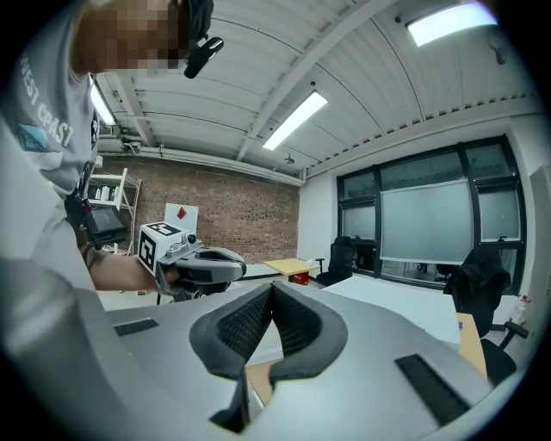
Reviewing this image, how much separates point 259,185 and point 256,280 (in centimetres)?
236.3

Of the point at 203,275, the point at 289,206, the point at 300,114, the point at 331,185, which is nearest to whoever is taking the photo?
the point at 203,275

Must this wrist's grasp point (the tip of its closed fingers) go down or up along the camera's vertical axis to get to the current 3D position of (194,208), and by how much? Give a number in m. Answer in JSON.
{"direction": "up", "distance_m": 0.229}

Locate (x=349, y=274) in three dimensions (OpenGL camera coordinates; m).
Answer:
(1.398, -0.997, -2.073)

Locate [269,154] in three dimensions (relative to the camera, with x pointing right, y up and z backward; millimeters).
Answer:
(-50, 1469, -2779)

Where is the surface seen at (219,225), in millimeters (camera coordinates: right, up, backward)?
(-1145, -127, -2758)

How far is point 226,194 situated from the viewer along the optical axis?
285.2 centimetres

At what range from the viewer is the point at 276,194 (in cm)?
345.3

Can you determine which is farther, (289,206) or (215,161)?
(289,206)

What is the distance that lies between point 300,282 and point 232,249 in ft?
5.50

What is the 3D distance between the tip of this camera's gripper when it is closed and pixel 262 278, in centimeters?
337.0

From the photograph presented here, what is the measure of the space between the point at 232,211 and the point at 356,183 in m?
2.95

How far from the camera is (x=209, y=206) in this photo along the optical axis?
266.5 cm

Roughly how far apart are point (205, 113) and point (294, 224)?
3224mm

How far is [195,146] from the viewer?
2423mm

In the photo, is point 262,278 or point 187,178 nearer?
point 187,178

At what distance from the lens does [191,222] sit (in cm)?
194.9

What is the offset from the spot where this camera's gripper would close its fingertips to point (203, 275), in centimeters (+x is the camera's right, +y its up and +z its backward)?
(-9.2, -2.8, -6.2)

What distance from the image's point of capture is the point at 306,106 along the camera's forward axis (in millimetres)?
1121

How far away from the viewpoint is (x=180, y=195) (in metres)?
2.38

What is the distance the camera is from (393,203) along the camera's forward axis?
189.9 centimetres

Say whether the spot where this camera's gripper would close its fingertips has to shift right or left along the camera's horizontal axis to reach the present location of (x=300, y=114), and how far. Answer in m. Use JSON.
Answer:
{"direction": "right", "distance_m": 0.336}

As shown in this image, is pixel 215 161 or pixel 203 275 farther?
pixel 215 161

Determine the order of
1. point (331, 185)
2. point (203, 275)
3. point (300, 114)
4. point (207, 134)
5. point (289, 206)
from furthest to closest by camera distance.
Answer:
point (289, 206) → point (331, 185) → point (207, 134) → point (300, 114) → point (203, 275)

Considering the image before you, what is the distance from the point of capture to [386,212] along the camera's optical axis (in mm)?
2026

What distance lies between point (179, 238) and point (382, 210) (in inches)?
117.48

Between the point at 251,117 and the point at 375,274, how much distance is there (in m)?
3.53
